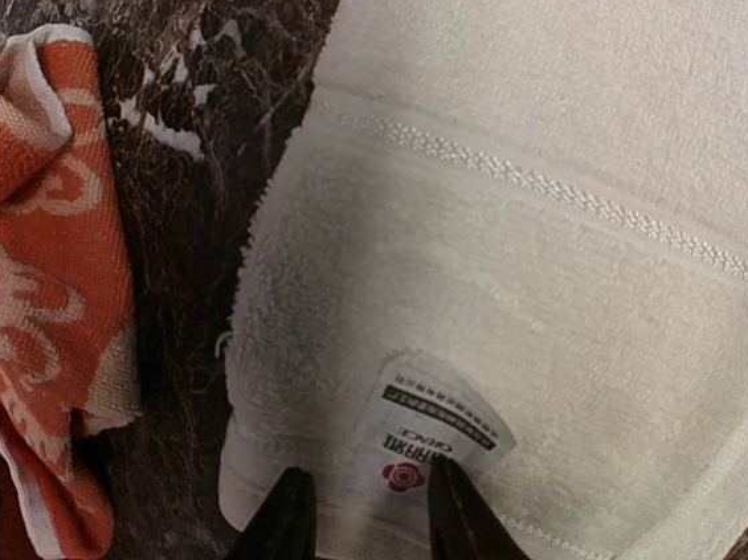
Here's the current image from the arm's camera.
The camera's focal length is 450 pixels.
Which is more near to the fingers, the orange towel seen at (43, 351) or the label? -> the label
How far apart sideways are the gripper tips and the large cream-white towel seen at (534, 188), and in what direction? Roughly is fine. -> right 3 centimetres
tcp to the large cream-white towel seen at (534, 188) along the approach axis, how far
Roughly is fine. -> 1 centimetre
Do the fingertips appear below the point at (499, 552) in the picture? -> no
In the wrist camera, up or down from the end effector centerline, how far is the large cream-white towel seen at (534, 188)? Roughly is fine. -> up 7 centimetres
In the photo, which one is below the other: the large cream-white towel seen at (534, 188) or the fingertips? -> the fingertips
